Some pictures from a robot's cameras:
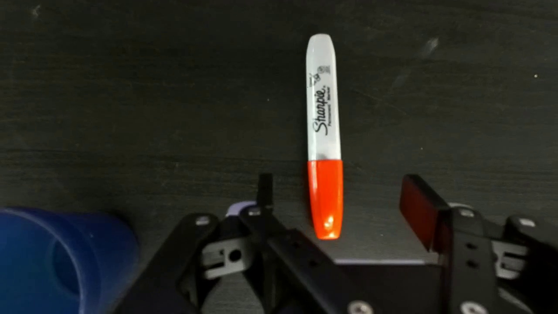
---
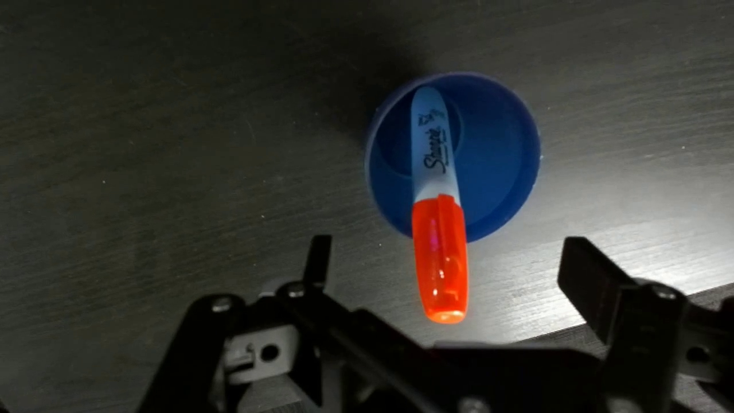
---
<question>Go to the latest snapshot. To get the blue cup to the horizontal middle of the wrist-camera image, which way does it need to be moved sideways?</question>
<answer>Left</answer>
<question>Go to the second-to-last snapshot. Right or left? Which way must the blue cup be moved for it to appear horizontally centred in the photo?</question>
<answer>Right</answer>
